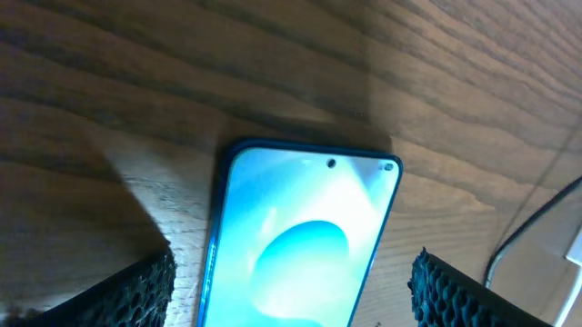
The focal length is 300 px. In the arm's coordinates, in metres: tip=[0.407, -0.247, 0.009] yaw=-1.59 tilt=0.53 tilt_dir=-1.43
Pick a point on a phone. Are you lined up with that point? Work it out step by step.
Phone: at (304, 199)
Where the gripper would land: (271, 244)
Offset right in the image ≈ 0.014 m
Offset up in the image ≈ 0.015 m
Image right, in the arm's axes = (cos(yaw), sin(yaw)) = (cos(-1.59), sin(-1.59)) = (-0.019, -1.000)
Image up, in the arm's axes = (-sin(yaw), cos(yaw)) = (1.000, -0.019)
Move = offset right × image right + offset up × image up = 0.014 × (-0.019, -1.000) + 0.015 × (1.000, -0.019) = (0.015, -0.014) m
Target = tip + move = (0.407, -0.247) + (0.015, -0.014) = (0.422, -0.261) m
Distance to move = √(0.015² + (-0.014)²) = 0.021 m
Lined up (within 0.02 m)? 0.021 ≥ 0.02, so no
